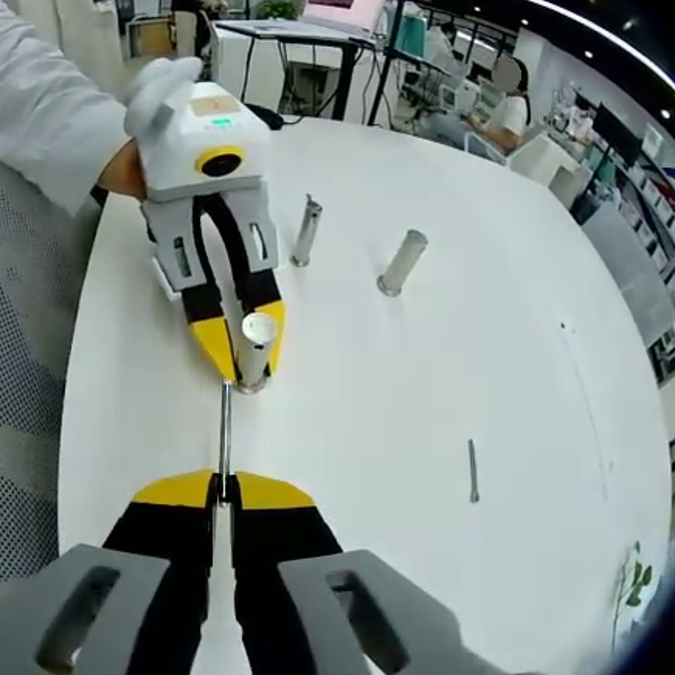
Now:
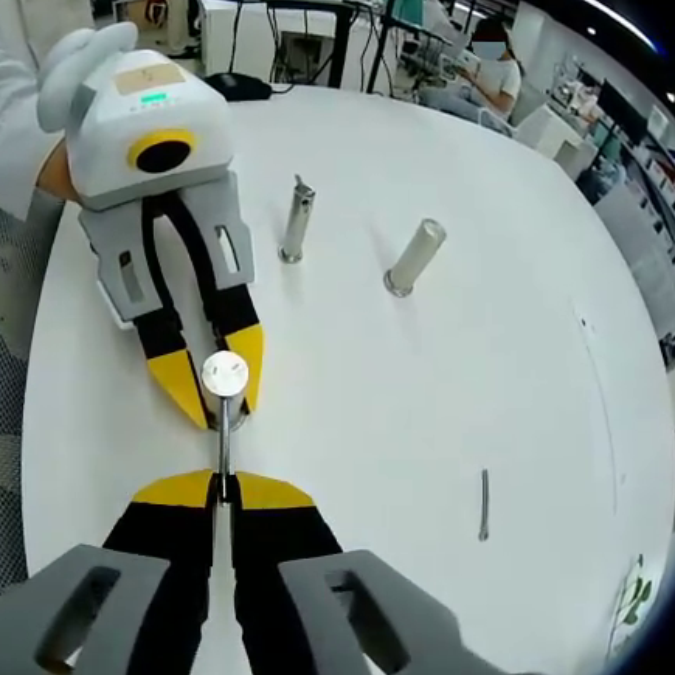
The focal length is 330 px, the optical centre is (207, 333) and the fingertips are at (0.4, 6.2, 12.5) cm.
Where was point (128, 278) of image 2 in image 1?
[179, 258]
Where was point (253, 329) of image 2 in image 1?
[276, 304]
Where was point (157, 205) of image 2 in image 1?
[203, 204]
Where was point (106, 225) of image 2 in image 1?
[165, 214]
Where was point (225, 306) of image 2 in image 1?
[254, 286]
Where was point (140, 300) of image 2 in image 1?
[188, 275]
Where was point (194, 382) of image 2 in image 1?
[229, 344]
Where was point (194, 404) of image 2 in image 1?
[227, 364]
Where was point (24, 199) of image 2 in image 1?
[80, 193]
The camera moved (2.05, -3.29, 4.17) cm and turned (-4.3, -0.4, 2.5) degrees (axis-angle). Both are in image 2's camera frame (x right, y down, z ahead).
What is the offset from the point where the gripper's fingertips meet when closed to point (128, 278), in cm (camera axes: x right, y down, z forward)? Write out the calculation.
Match in image 1: (179, 258)
Lens distortion: small
Corrected for the turn = (179, 258) rotated by (4.3, 0.4, -2.5) degrees = (177, 233)
Shift in x = 177 - 128 = 49 px
Pixels from centre = 177 - 207 = -30 px
Depth = (focal length · move right - pixels from centre · move ahead) / shift = (330 · 2.05 - (-30) · 4.17) / 49 = (676.5 - (-125.1)) / 49 = 801.6 / 49 = 16.4 cm
Right of the camera = (x - centre x) · depth / focal length = (128 - 207) · 16.4 / 330 = -3.9 cm
Down from the camera = (y - centre y) · depth / focal length = (278 - 333) · 16.4 / 330 = -2.7 cm
Offset = (right, down, depth) - fingertips = (-3.9, -2.7, 16.4) - (0.4, 6.2, 12.5) = (-4.3, -8.9, 3.9) cm
Would the fingertips close on that exact spot? no
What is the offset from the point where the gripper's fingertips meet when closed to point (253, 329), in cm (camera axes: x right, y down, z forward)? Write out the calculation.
Match in image 1: (276, 304)
Lens distortion: small
Corrected for the turn = (276, 304) rotated by (4.3, 0.4, -2.5) degrees = (277, 276)
Shift in y = 276 - 329 = -53 px
Pixels from centre = 276 - 333 = -57 px
Depth = (focal length · move down - pixels from centre · move ahead) / shift = (330 · (-3.29) - (-57) · 4.17) / (-53) = (-1085.7 - (-237.69)) / (-53) = -848.01 / (-53) = 16.0 cm
Right of the camera = (x - centre x) · depth / focal length = (253 - 207) · 16.0 / 330 = 2.2 cm
Down from the camera = (y - centre y) · depth / focal length = (329 - 333) · 16.0 / 330 = -0.2 cm
Offset = (right, down, depth) - fingertips = (2.2, -0.2, 16.0) - (0.4, 6.2, 12.5) = (1.8, -6.4, 3.5) cm
Would the fingertips close on that exact spot? no
